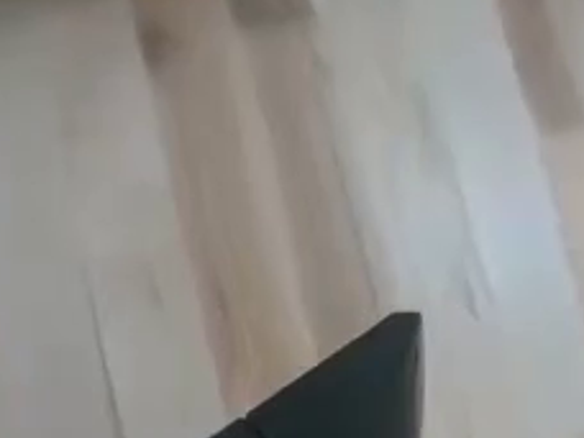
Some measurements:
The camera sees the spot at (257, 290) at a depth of 40.4 centimetres.
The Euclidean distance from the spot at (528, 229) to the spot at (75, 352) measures 21.6 centimetres.
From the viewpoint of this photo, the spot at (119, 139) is 41.6 centimetres away.
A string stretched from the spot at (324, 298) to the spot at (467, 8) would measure 16.4 centimetres.
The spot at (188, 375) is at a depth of 40.0 centimetres.
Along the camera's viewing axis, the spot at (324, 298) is 40.3 centimetres out.
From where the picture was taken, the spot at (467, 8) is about 42.0 centimetres away.
